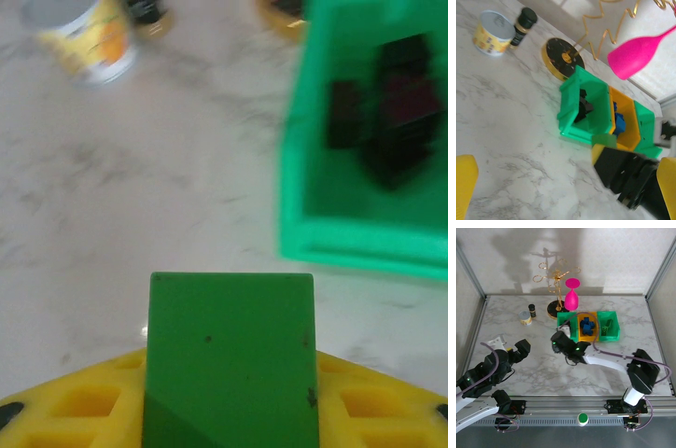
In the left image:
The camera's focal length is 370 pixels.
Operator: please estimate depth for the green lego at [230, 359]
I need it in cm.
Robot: 6.7
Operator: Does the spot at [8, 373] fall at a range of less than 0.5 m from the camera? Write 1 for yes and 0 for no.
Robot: 1
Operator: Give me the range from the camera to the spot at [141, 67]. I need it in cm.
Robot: 33.3
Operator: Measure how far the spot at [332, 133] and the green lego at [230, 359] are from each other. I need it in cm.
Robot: 20.3
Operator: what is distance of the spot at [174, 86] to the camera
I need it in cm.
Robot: 31.4
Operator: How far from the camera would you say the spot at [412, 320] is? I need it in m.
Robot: 0.206
